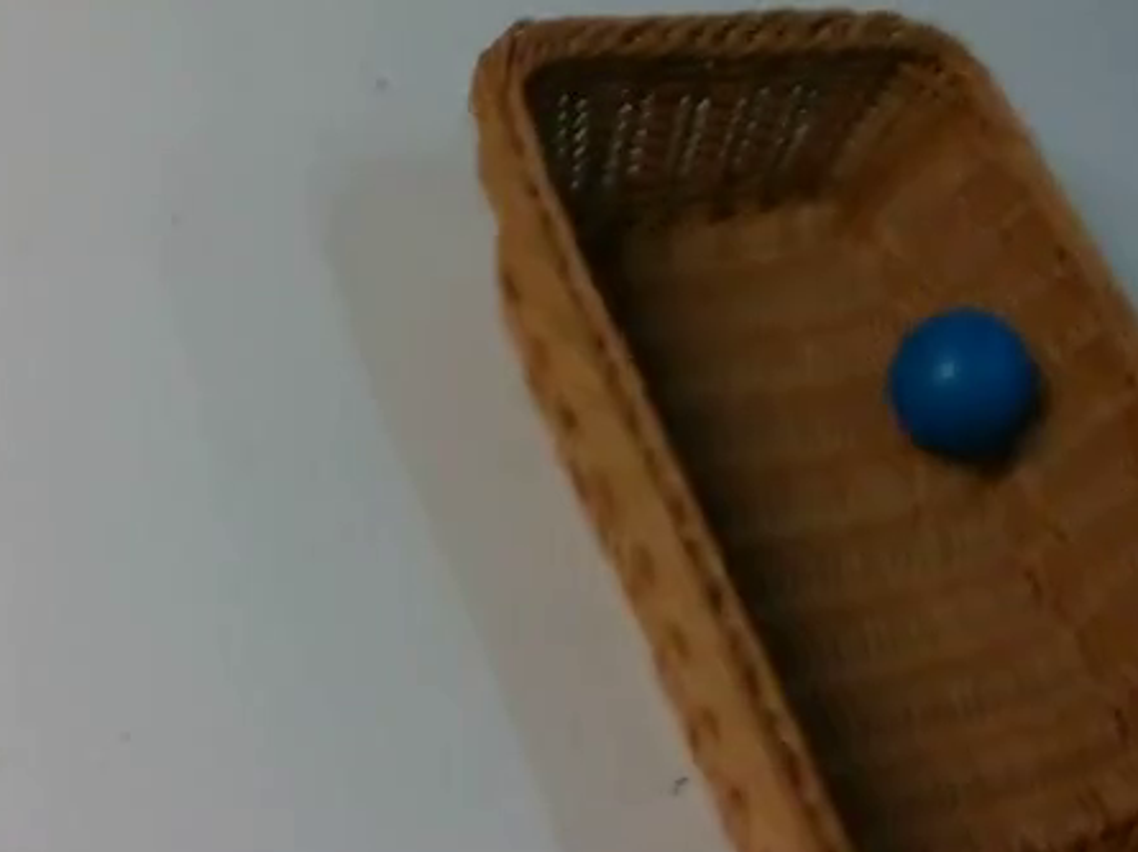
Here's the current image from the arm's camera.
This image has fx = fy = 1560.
How far apart, point to point, are the basket at 707,651 and the ball at 962,382 (cm)? Number only. 14.8
How wide is the ball at 962,382, for grasping purposes (cm)? Number only. 4.6
From the camera's point of view, which is nearer: the ball at 962,382 or the basket at 707,651? basket
